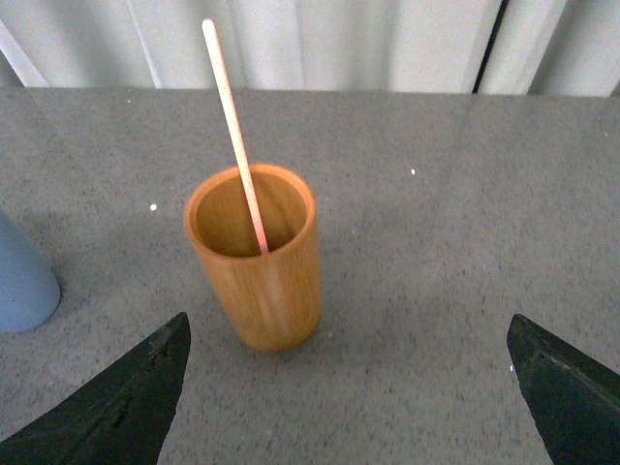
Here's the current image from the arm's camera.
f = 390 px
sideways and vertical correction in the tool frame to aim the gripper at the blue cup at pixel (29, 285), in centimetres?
It's 23.0 centimetres to the left and 11.4 centimetres down in the gripper's frame.

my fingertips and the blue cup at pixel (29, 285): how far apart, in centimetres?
Looks like 30.5 centimetres.

